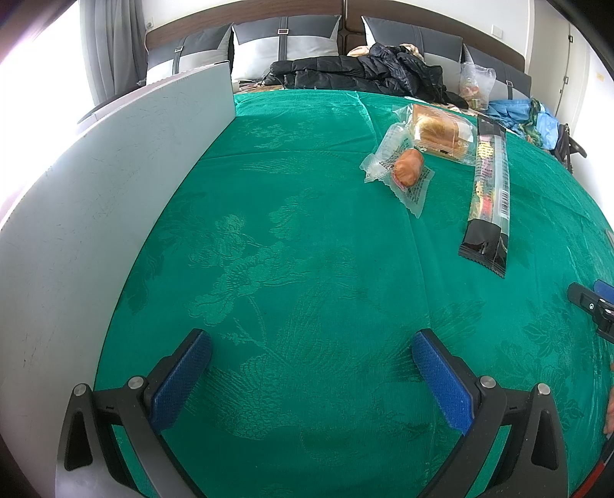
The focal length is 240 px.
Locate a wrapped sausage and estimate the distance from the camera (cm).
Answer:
(408,172), 16.9 cm

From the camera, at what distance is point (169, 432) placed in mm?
79

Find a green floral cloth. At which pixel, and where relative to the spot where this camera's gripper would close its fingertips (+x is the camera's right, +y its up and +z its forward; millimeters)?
(292,238), offset (-11, 50, 22)

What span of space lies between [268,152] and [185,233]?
0.126 m

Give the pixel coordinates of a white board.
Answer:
[96,215]

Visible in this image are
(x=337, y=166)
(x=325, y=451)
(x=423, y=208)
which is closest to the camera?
(x=325, y=451)

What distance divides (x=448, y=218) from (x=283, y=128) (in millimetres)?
225

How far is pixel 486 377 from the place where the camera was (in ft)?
0.201

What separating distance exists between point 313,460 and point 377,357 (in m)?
0.059

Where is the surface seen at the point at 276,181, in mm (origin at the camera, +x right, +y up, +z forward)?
(-28, 69, 192)

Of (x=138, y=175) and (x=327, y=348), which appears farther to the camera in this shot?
(x=138, y=175)

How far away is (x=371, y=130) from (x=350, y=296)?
243mm

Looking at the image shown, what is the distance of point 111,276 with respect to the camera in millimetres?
115

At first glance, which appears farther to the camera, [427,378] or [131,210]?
[131,210]

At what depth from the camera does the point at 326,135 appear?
252 millimetres

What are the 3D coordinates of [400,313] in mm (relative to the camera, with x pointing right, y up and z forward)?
(49, -28, 119)

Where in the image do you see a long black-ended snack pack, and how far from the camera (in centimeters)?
(489, 195), 14.9 centimeters

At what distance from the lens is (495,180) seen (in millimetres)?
152

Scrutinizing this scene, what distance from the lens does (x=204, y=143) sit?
9.09 inches

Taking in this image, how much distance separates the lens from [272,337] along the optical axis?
0.113 metres

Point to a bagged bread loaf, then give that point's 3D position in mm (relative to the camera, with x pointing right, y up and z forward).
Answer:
[438,132], at (142, 144, 206)

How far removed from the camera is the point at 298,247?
148 millimetres
